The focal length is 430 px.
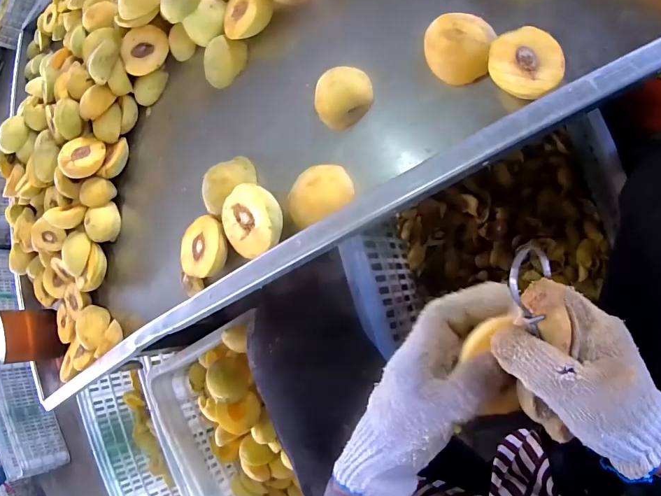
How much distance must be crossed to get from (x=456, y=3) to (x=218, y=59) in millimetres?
284

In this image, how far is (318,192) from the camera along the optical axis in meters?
0.39

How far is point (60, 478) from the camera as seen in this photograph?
1.63 metres

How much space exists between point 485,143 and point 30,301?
2.847ft

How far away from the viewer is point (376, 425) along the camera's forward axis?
0.26m

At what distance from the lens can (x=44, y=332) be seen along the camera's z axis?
0.70m

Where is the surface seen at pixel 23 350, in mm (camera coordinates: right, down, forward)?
(-593, 191, 652)

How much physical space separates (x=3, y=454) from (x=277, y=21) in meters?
2.23

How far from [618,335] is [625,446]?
0.06 m

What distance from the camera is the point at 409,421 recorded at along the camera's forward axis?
241 mm

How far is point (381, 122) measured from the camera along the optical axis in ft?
1.29

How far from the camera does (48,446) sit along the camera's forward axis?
145.8cm

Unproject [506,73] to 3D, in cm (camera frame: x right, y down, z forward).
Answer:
(13.4, -13.6, 29.4)

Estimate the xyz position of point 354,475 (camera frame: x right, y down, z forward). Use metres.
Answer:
(0.013, 0.150, 0.258)

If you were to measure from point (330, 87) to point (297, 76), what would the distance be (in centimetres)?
7.9

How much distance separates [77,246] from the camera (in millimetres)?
580

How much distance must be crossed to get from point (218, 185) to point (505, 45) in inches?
12.00

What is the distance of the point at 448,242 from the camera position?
663mm
